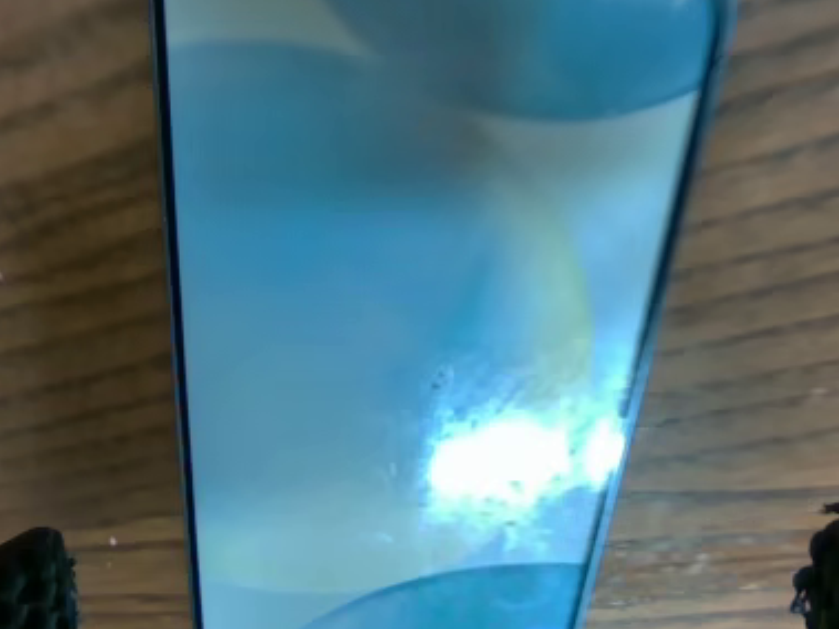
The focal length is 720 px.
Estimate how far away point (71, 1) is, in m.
0.10
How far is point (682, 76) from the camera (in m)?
0.09
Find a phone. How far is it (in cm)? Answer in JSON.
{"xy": [434, 87], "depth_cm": 9.6}
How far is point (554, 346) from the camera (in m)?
0.11
